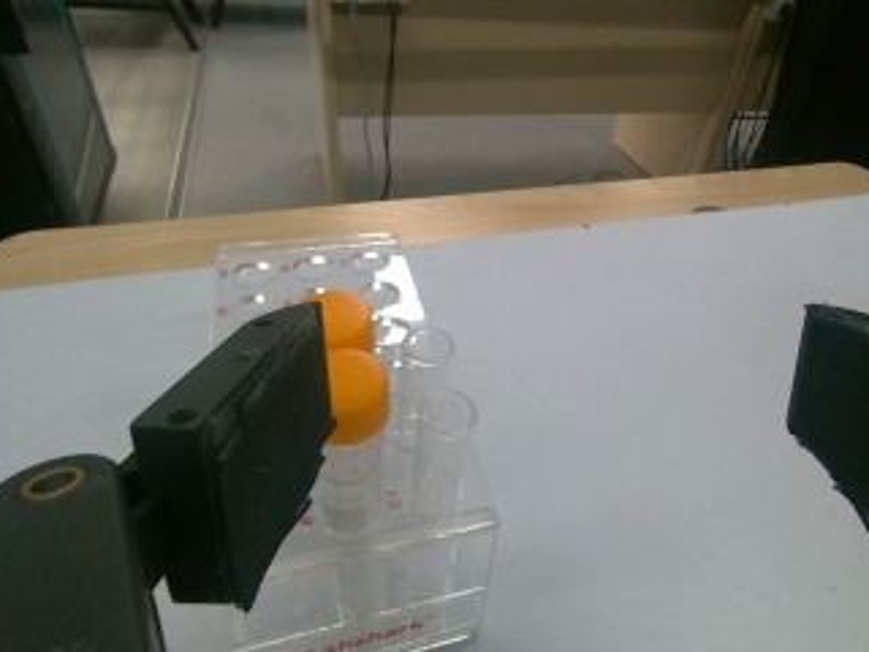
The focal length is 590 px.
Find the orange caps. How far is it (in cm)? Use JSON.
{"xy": [354, 387], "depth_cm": 13.1}
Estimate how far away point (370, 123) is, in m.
1.704
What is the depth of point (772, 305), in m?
0.387
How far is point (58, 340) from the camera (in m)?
0.300
